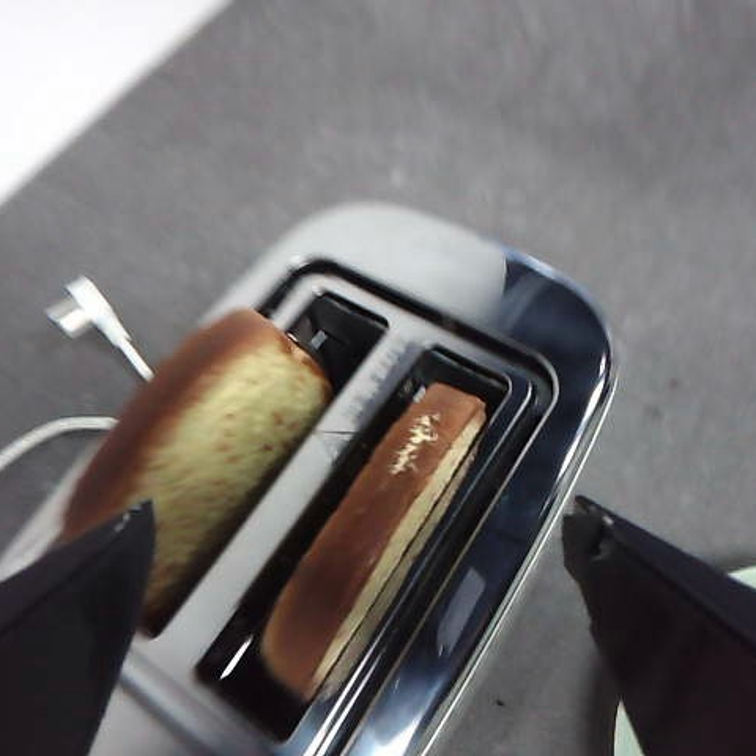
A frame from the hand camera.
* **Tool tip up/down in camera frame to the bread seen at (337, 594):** Down.
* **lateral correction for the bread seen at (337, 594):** Left 0.6 cm.
